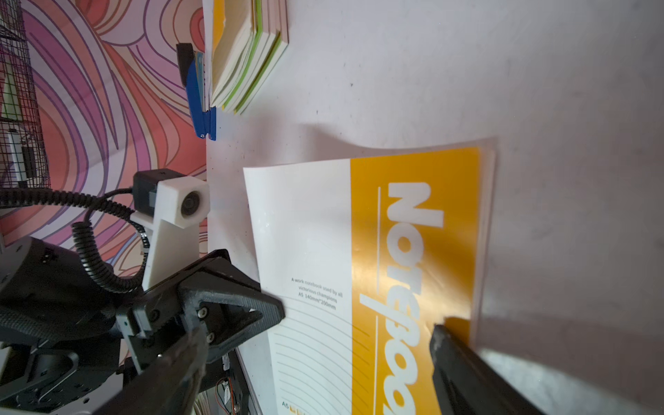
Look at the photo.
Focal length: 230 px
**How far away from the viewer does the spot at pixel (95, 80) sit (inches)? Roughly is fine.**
approximately 19 in

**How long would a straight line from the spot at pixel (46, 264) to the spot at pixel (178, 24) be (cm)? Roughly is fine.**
approximately 56 cm

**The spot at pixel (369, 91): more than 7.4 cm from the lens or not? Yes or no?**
yes

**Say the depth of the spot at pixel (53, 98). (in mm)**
approximately 446 mm

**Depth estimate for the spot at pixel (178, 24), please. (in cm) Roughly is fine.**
approximately 52 cm

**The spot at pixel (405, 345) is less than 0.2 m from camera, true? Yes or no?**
yes

